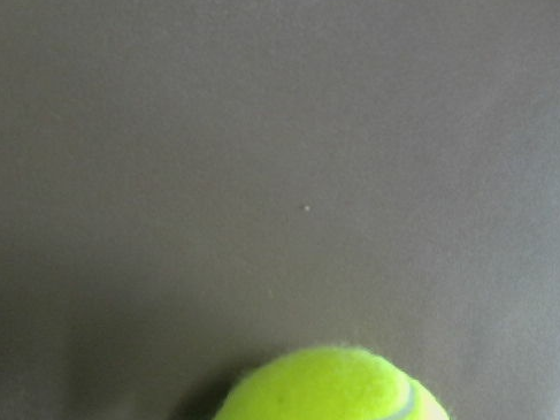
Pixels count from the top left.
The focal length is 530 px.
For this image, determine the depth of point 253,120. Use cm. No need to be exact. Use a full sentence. The z-distance from the camera to point 253,120 is 15 centimeters.
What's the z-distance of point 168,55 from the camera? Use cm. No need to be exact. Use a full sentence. Relative to the camera, point 168,55 sits at a depth of 14 centimeters.
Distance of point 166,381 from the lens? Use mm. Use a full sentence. In camera coordinates, point 166,381 has a depth of 153 millimeters.
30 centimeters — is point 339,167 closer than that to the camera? Yes
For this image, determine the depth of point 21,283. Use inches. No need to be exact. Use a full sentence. The estimated depth of point 21,283 from the camera is 5 inches.
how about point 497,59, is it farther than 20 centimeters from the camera No
